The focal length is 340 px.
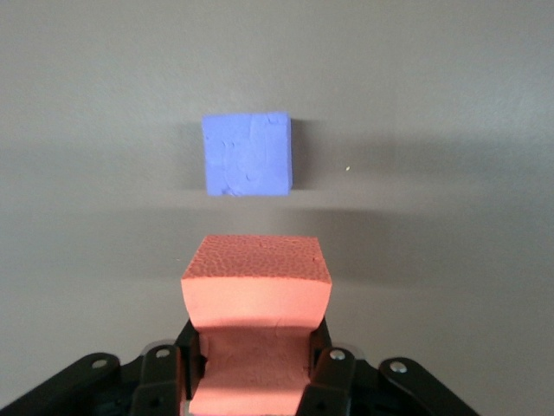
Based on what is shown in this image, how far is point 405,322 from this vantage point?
32.1cm

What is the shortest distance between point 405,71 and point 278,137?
0.420ft

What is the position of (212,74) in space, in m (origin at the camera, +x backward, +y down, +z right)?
(-0.286, -0.117, -0.058)

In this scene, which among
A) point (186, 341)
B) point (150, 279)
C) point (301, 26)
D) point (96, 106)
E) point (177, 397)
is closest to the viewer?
point (177, 397)

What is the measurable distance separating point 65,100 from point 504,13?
14.76 inches

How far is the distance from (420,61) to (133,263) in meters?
0.318

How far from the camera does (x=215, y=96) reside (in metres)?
0.290

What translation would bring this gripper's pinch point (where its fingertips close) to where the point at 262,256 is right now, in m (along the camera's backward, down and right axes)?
(0.007, -0.041, 0.002)

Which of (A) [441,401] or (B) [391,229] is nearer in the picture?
(A) [441,401]

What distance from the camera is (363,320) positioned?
1.064 feet

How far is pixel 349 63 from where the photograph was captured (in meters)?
0.276

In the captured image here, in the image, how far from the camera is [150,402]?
8.4cm

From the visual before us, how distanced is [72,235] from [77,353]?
0.133 m

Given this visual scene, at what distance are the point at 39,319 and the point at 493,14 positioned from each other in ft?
1.670

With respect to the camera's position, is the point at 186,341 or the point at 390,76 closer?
the point at 186,341

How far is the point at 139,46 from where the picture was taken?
28.6 centimetres

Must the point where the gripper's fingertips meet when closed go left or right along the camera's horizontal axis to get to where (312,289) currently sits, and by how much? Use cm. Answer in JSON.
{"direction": "right", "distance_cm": 2.3}

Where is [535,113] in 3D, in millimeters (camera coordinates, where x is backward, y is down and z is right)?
(-272, -80, 209)

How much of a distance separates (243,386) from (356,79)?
0.797ft

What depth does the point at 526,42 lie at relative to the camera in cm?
26.2

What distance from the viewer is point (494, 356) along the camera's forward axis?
321 millimetres

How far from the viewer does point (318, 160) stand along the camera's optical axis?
295mm

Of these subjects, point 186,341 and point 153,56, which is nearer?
point 186,341

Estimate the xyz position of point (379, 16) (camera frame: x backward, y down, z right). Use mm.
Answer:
(-266, -156, 80)

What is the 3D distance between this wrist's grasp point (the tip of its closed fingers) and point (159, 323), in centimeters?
21.8

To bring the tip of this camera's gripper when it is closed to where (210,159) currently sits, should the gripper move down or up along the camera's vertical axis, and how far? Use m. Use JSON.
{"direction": "up", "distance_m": 0.100}

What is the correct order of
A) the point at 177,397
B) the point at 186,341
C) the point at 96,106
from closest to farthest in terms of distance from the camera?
the point at 177,397, the point at 186,341, the point at 96,106
